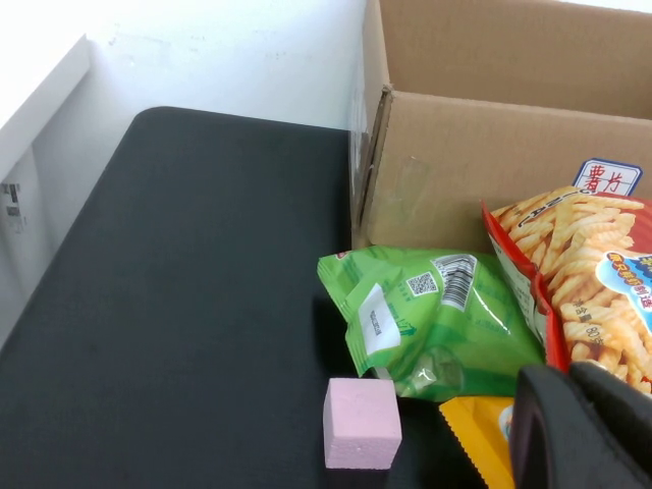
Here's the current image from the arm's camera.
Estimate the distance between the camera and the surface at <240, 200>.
approximately 47.2 cm
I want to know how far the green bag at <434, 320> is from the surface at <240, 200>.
approximately 21.3 cm
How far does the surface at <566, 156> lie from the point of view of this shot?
approximately 35.6 cm
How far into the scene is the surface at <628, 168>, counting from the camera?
approximately 36.5 cm
